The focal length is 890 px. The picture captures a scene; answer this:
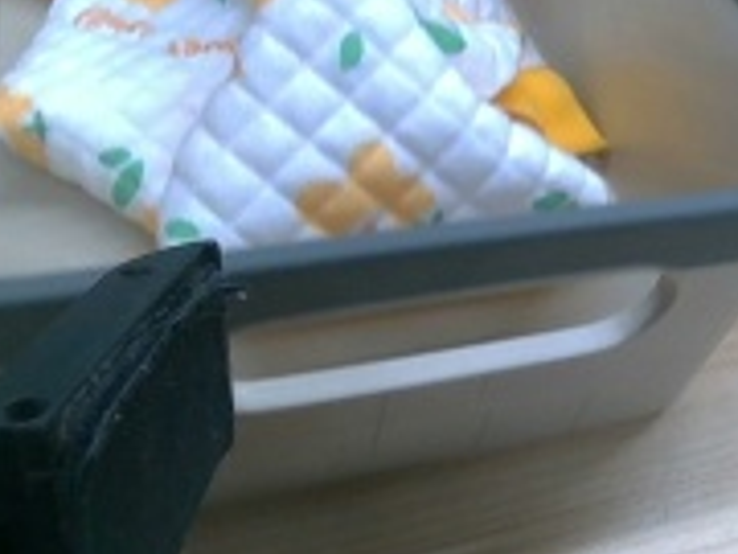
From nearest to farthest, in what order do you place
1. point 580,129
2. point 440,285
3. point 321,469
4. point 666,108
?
1. point 440,285
2. point 321,469
3. point 666,108
4. point 580,129

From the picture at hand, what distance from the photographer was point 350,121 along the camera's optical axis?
177 mm

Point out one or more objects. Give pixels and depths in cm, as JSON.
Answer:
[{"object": "cloth", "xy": [289, 59], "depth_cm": 17.6}]

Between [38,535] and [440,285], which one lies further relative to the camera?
[440,285]

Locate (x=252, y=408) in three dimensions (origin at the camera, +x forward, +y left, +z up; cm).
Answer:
(16.3, 2.0, -2.3)

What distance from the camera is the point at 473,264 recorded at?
0.449ft

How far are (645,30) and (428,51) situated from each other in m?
0.092

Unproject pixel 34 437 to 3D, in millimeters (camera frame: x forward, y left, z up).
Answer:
(66, 23, -11)

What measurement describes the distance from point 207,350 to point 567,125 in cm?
18.9

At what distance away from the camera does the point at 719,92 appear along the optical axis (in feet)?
0.690

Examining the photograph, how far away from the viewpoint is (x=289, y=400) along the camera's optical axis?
0.163 m

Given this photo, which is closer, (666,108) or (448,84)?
(448,84)

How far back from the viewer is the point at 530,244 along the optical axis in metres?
0.137

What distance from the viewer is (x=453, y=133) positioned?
180mm

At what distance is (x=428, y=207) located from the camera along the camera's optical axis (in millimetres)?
185

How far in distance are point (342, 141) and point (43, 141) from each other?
0.282 ft

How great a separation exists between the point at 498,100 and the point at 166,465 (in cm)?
16.7

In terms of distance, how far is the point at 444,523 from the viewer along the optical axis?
0.203 meters
